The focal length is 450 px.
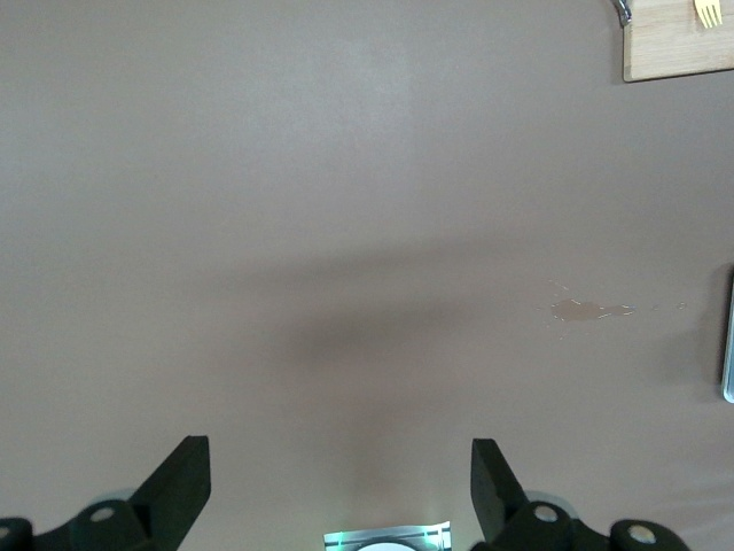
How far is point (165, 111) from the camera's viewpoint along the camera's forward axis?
518mm

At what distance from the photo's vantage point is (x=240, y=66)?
507 millimetres

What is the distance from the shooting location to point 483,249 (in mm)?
569

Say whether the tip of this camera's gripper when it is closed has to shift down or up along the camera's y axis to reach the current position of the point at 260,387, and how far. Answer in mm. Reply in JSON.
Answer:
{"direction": "down", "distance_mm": 85}

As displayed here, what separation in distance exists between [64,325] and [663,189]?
2.599 ft

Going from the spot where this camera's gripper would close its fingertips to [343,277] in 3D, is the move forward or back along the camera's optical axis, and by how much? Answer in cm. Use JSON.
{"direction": "forward", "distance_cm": 41.0}

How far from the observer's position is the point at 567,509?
0.671 m

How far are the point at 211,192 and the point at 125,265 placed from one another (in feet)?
0.491

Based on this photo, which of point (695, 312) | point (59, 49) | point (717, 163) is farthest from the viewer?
point (695, 312)

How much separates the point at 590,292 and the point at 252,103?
487 millimetres

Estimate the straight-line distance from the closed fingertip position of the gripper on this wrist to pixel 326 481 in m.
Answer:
0.545

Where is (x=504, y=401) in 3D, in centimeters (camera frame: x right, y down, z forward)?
(18.8, 17.0, 62.4)

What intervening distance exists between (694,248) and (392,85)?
0.440 metres

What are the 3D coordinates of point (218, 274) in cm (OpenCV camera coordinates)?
(-19.5, -0.7, 57.0)

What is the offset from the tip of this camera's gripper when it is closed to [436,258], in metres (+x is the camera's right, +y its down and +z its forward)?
(0.095, -0.090, 0.406)

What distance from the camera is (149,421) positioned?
2.041 ft

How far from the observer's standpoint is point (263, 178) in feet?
1.774

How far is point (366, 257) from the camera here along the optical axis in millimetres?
569

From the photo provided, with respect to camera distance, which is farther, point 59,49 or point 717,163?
point 717,163

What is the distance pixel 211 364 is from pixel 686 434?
0.687 m

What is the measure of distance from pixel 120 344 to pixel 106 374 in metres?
0.051

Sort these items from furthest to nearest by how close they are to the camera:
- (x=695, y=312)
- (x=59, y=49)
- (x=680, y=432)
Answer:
(x=680, y=432), (x=695, y=312), (x=59, y=49)

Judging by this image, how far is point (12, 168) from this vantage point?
0.531 meters

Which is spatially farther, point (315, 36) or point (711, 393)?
point (711, 393)

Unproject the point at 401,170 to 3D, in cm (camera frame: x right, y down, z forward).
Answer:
(3.8, -13.4, 54.1)

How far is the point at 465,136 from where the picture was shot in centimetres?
53.2

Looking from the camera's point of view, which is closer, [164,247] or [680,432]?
[164,247]
